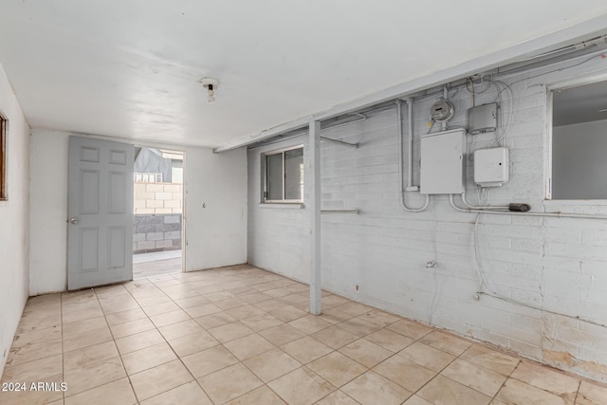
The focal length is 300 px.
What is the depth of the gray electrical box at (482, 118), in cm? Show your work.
Edges: (483, 104), (482, 133)
True size ≈ 25.0 cm
Size in pixels = sqrt((483 - 482)^2 + (133 - 104)^2) = 29 px
Depth = focal length * true size / size in pixels = 300 * 25.0 / 29 = 258.6 cm
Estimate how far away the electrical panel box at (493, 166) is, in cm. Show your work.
Edges: (491, 147), (491, 186)
True size ≈ 32.5 cm
Size in pixels = 186 - 147 = 39 px
Depth = focal length * true size / size in pixels = 300 * 32.5 / 39 = 250.0 cm
